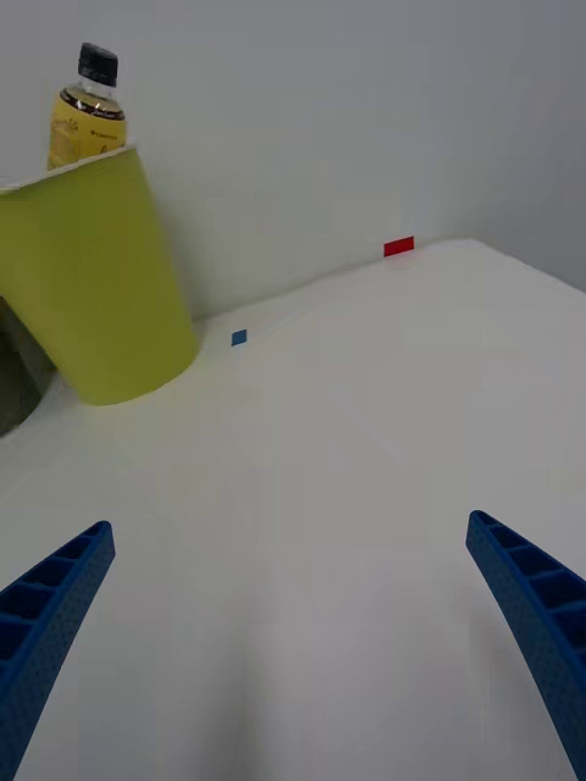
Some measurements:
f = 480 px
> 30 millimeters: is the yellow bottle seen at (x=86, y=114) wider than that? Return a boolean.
true
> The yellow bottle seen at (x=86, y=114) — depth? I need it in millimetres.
approx. 413 millimeters
